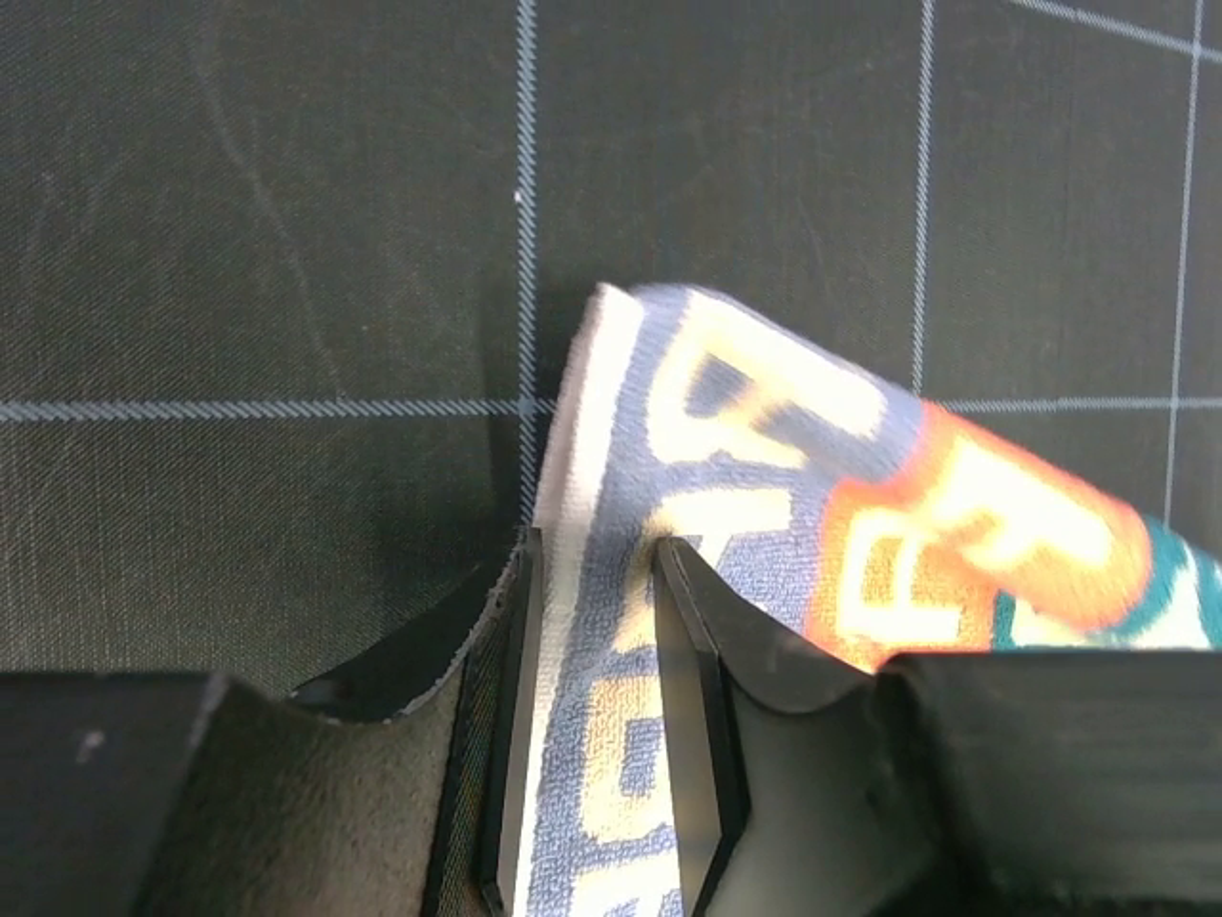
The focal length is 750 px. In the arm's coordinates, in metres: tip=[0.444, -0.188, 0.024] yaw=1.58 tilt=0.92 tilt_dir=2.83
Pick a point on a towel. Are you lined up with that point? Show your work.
Towel: pixel (875, 520)
Spot straight below the gripper: (593, 553)
Error right in the image: about 0.074 m
Error up in the image: about 0.003 m
Image right, in the arm's axes = (cos(yaw), sin(yaw)) = (cos(1.58), sin(1.58)) = (-0.009, 1.000)
Image up, in the arm's axes = (-sin(yaw), cos(yaw)) = (-1.000, -0.009)
Move = error right * image right + error up * image up = 0.074 * (-0.009, 1.000) + 0.003 * (-1.000, -0.009) = (-0.004, 0.074) m
Goal = tip + move = (0.444, -0.188) + (-0.004, 0.074) = (0.440, -0.114) m
Length of the move = sqrt((-0.004)^2 + 0.074^2) = 0.074 m
Lined up (within 0.02 m)? 0.074 >= 0.02, so no
